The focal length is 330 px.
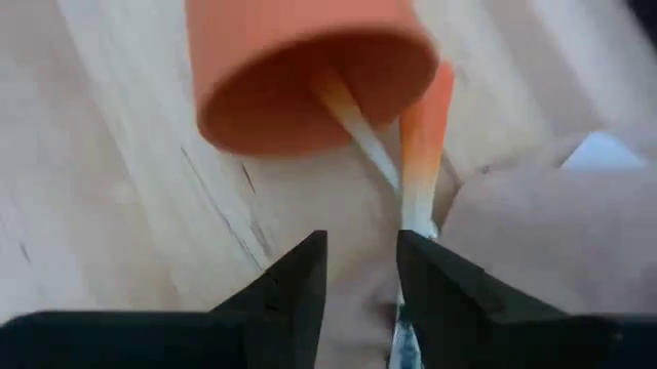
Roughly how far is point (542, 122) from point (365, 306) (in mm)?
132

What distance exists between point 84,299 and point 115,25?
0.390ft

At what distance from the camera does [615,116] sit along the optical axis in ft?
0.588

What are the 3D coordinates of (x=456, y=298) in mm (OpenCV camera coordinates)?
(25, 23, 67)

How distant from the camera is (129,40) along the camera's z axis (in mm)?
149

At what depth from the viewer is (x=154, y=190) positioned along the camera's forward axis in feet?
0.450

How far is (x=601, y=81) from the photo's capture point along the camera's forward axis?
18.3 cm

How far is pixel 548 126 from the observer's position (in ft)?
0.567

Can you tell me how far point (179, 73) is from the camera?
0.150 m

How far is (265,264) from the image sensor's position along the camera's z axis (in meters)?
0.139

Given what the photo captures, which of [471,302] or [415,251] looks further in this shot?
[415,251]

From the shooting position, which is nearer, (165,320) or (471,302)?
(165,320)

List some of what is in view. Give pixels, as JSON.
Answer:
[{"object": "orange-handled utensil", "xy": [423, 122]}]

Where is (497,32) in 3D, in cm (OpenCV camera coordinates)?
(9.0, -8.4, 18.0)

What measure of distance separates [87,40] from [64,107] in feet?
0.107

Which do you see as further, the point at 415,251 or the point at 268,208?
the point at 268,208

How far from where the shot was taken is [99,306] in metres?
0.126

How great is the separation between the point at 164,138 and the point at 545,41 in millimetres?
203
